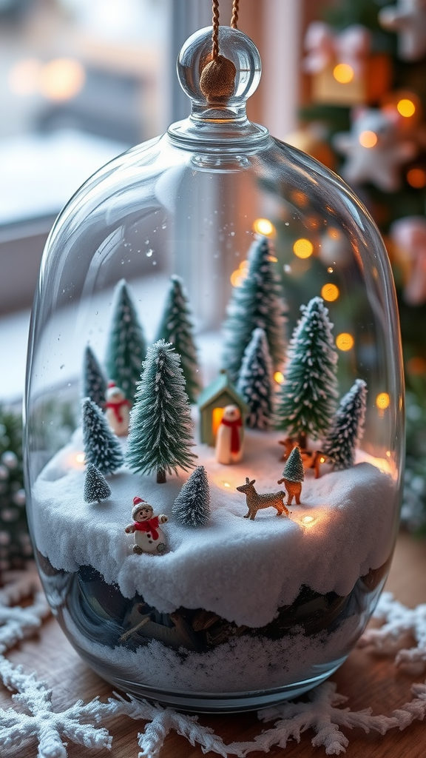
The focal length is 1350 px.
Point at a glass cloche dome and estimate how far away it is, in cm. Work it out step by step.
Position in the image: (211, 408)
Endpoints: (211, 705), (222, 27)
Apparent size = √((222 − 211)² + (705 − 27)²) = 678 px
Actual size ≈ 30.5 cm
Depth = focal length × actual size / apparent size = 1350 × 30.5 / 678 = 60.7 cm
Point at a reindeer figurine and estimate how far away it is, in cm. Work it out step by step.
Position in the image: (262, 500)
Endpoints: (237, 488), (290, 511)
Apparent size = √((290 − 237)² + (511 − 488)²) = 58 px
Actual size ≈ 2.5 cm
Depth = focal length × actual size / apparent size = 1350 × 2.5 / 58 = 58.2 cm
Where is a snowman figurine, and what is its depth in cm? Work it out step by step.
Position in the image: (146, 529)
Endpoints: (137, 497), (154, 554)
Apparent size = √((154 − 137)² + (554 − 497)²) = 59 px
Actual size ≈ 2.4 cm
Depth = focal length × actual size / apparent size = 1350 × 2.4 / 59 = 54.9 cm
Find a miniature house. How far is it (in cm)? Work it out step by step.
Position in the image: (217, 406)
Endpoints: (203, 442), (228, 377)
Apparent size = √((228 − 203)² + (442 − 377)²) = 70 px
Actual size ≈ 3.3 cm
Depth = focal length × actual size / apparent size = 1350 × 3.3 / 70 = 63.6 cm
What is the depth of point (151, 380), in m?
0.577
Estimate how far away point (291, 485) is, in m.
0.585
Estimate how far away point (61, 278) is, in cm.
62.1
